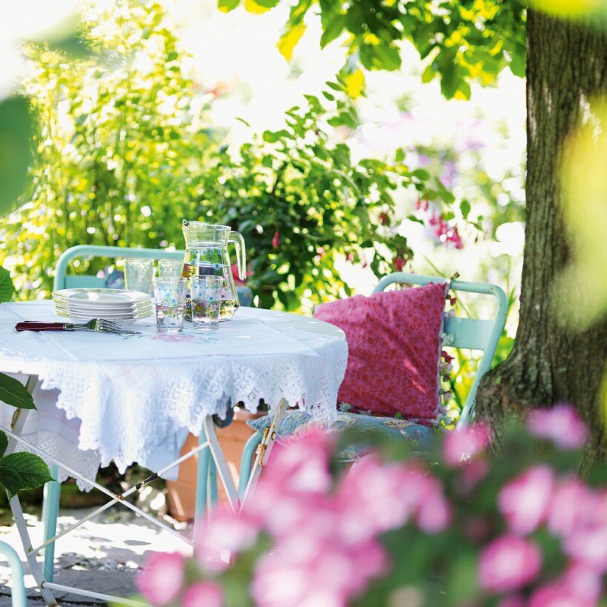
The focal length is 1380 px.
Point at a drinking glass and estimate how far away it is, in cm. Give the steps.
Location: (170, 304)
Edges: (169, 332), (170, 277)
Size in pixels = √((170 - 169)² + (332 - 277)²) = 55 px
True size ≈ 12.6 cm
Distance = focal length × true size / size in pixels = 1380 × 12.6 / 55 = 316.1 cm
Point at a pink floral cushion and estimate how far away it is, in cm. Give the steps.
Location: (392, 349)
Edges: (388, 292), (395, 413)
Size in pixels = √((395 - 388)² + (413 - 292)²) = 121 px
True size ≈ 33.6 cm
Distance = focal length × true size / size in pixels = 1380 × 33.6 / 121 = 383.2 cm
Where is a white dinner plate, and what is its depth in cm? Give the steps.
Location: (101, 296)
Edges: (53, 294), (148, 297)
Size in pixels = √((148 - 53)² + (297 - 294)²) = 95 px
True size ≈ 22.9 cm
Distance = focal length × true size / size in pixels = 1380 × 22.9 / 95 = 332.7 cm
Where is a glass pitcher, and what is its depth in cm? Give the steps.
Location: (214, 260)
Edges: (200, 221), (232, 316)
Size in pixels = √((232 - 200)² + (316 - 221)²) = 100 px
True size ≈ 24.7 cm
Distance = focal length × true size / size in pixels = 1380 × 24.7 / 100 = 340.9 cm
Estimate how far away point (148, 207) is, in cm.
486.0
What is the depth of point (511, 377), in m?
2.300
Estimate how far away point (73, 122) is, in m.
4.746
